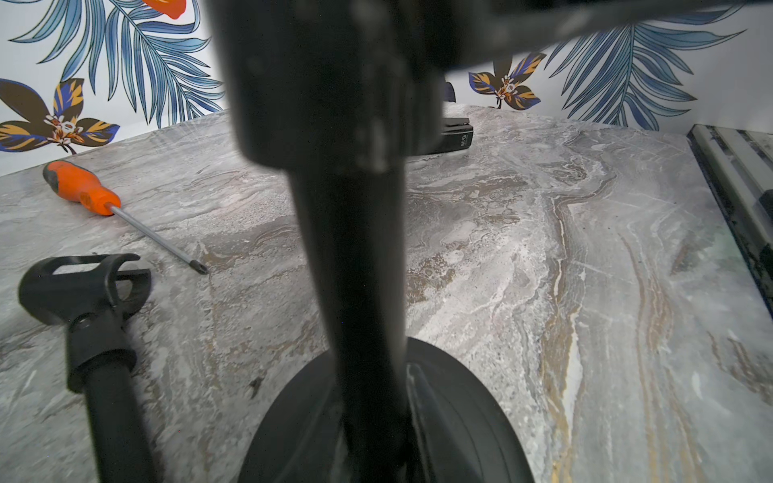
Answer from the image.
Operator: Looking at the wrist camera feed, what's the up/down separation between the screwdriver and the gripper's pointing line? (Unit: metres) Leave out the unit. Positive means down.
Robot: -0.008
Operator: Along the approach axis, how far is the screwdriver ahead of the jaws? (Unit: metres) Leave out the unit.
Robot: 0.185
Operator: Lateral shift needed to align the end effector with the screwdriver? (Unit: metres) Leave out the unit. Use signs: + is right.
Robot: -0.292
